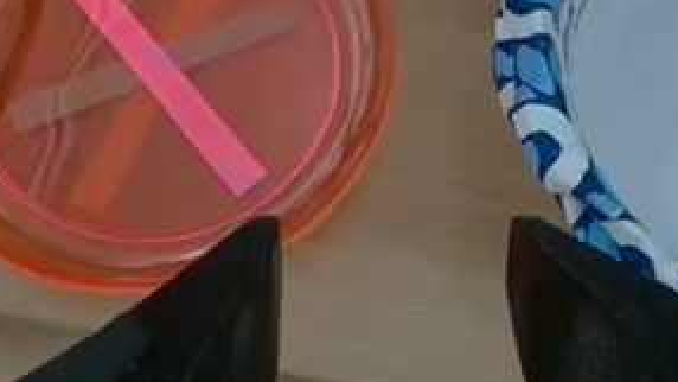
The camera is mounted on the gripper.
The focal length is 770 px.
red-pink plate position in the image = 148,60
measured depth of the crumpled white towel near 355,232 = not in frame
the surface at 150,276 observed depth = 221 mm
